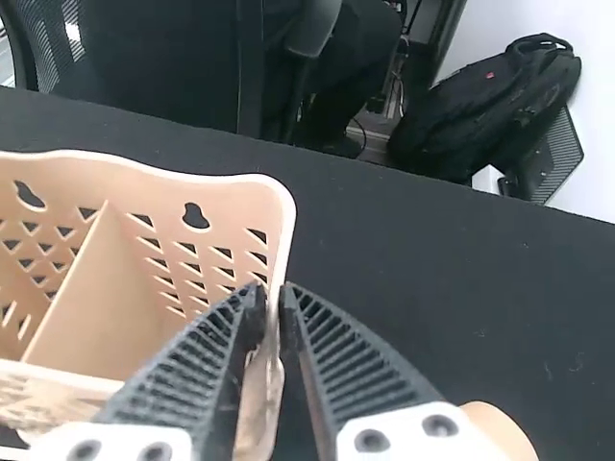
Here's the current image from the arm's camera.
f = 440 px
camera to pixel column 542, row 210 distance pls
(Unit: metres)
0.387 meters.
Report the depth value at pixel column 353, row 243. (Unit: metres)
0.345 meters.
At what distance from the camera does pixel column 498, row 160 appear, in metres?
0.788 meters.
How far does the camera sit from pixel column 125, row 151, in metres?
0.388 meters.
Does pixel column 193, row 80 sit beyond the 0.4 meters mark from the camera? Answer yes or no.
Yes.
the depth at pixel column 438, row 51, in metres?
1.054 meters.
